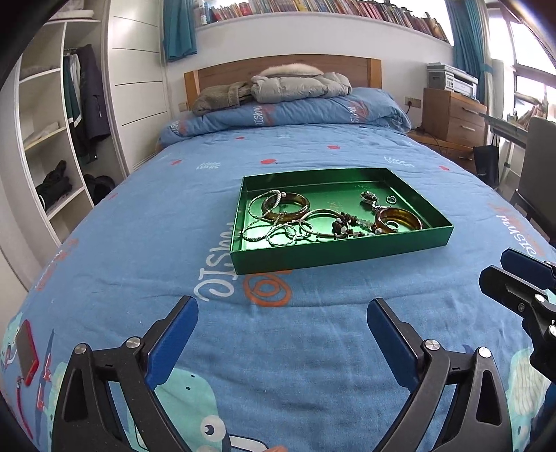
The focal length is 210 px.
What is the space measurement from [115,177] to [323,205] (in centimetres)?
147.7

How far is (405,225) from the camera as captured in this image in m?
0.29

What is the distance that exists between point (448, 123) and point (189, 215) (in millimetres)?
1809

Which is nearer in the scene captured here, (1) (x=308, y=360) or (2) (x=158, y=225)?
(1) (x=308, y=360)

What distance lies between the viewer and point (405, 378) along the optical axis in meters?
0.06

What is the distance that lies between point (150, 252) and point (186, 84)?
1716mm

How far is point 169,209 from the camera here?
1.293ft

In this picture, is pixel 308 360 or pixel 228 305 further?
pixel 228 305

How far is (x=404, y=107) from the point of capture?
4.558ft

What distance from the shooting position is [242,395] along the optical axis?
5.48 inches

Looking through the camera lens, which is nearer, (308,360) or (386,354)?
(386,354)

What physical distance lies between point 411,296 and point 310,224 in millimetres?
167

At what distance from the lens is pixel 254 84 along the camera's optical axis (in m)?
1.00

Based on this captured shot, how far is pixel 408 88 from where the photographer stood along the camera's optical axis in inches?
50.05

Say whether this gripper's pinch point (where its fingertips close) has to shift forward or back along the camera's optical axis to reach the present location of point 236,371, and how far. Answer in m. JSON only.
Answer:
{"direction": "forward", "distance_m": 0.026}

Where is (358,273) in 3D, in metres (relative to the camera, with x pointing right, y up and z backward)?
(0.086, -0.041, -0.230)

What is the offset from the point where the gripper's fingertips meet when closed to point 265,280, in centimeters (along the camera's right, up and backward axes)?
(-1.9, -1.3, -10.2)

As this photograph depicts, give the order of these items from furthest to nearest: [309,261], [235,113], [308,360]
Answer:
[235,113] > [309,261] > [308,360]

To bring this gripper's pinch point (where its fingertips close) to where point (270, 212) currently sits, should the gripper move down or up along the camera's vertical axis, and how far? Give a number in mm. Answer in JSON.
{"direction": "up", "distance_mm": 72}

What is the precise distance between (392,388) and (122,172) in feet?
5.23

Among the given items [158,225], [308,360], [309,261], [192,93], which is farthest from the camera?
[192,93]

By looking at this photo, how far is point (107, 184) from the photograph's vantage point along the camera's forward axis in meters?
1.04

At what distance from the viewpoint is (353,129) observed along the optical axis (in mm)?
962

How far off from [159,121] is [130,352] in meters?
1.89

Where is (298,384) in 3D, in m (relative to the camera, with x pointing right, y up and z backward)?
(0.013, -0.121, -0.145)

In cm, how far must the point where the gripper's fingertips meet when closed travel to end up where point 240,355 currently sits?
8.8

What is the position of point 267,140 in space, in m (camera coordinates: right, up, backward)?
(-0.059, 0.382, -0.789)
